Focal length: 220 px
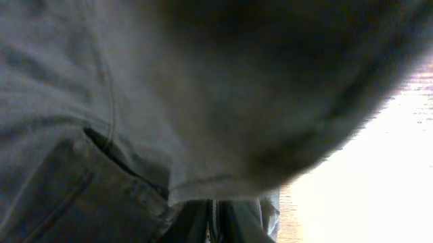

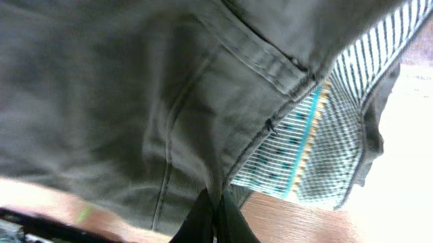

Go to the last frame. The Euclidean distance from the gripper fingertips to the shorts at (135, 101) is 0.102 meters.
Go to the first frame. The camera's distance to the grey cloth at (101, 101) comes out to 0.122 meters.
